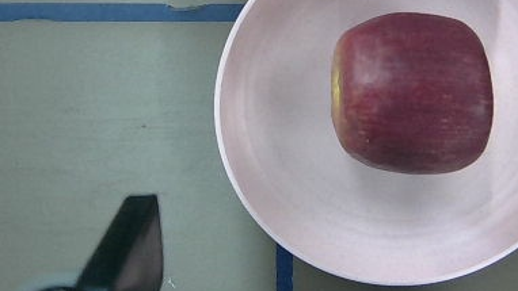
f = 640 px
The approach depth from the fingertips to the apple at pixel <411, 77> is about 0.11 metres.
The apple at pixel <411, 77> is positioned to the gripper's right.
